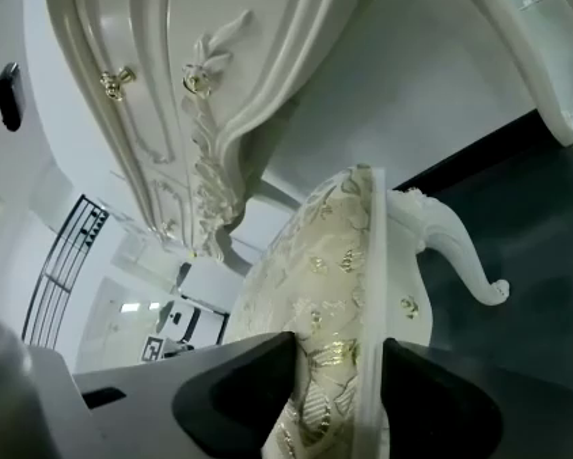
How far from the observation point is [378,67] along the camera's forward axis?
423 mm

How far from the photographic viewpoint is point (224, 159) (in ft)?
1.091

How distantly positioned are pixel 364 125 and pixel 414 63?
0.243 metres

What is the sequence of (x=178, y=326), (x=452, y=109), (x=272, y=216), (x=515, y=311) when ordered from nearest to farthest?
(x=515, y=311), (x=452, y=109), (x=272, y=216), (x=178, y=326)

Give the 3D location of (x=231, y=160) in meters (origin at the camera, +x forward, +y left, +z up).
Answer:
(0.332, 0.091, 0.110)

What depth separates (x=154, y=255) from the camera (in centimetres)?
485.5

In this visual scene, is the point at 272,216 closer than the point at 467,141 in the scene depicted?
No

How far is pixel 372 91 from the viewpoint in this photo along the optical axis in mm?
486

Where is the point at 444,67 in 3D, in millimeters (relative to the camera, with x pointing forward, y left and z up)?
(337, -368, 421)

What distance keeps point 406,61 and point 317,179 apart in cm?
56.8

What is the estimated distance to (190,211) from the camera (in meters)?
0.523

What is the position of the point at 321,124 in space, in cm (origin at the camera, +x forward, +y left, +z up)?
(64.6, -10.5, 35.6)

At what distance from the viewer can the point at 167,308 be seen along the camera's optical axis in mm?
2676

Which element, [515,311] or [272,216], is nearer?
[515,311]

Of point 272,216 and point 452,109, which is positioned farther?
point 272,216

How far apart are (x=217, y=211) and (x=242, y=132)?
265 millimetres

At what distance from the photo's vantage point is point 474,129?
415mm

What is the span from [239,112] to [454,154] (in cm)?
66.4

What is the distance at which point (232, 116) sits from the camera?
0.254 m

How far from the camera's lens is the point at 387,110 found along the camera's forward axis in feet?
1.683

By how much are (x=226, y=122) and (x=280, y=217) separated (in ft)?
3.340

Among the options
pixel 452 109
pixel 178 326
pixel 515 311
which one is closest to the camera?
pixel 515 311

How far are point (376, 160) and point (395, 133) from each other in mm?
133
